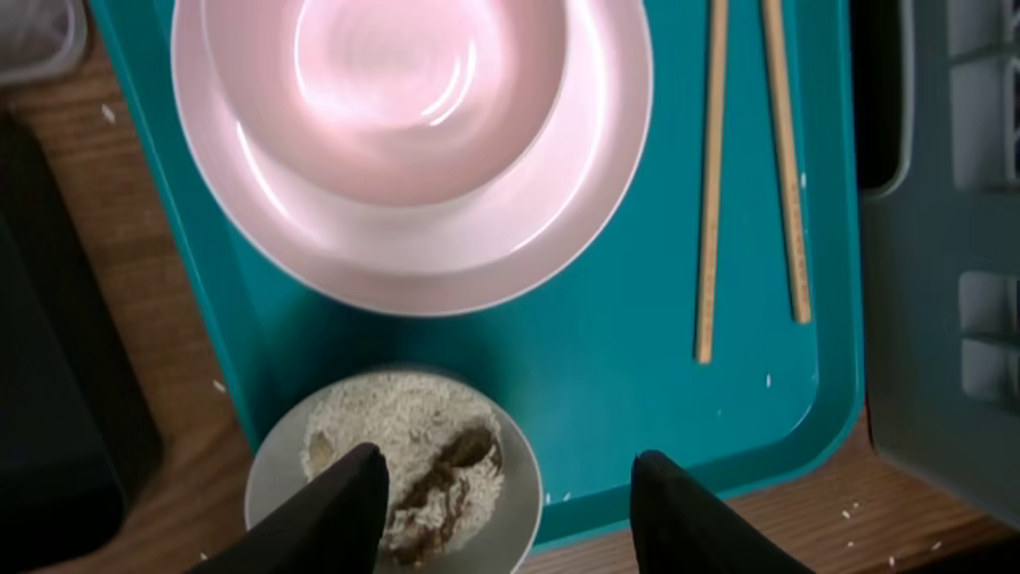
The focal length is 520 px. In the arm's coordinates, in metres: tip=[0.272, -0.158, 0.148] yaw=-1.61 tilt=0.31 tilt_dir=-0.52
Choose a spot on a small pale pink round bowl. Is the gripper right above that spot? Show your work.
Small pale pink round bowl: pixel (391, 93)
Going straight down, the gripper lands at: (465, 310)
Gap right in the image ≈ -0.030 m
Gap up in the image ≈ 0.090 m
Image right, in the arm's axes = (cos(yaw), sin(yaw)) = (cos(-1.61), sin(-1.61)) = (-0.039, -0.999)
Image up, in the arm's axes = (-sin(yaw), cos(yaw)) = (0.999, -0.039)
Move = gap right × image right + gap up × image up = -0.030 × (-0.039, -0.999) + 0.090 × (0.999, -0.039) = (0.091, 0.026) m
New position = tip + move = (0.272, -0.158) + (0.091, 0.026) = (0.363, -0.132) m
Length of the move = √(0.091² + 0.026²) = 0.095 m
Lined up (within 0.02 m)? 0.095 ≥ 0.02, so no
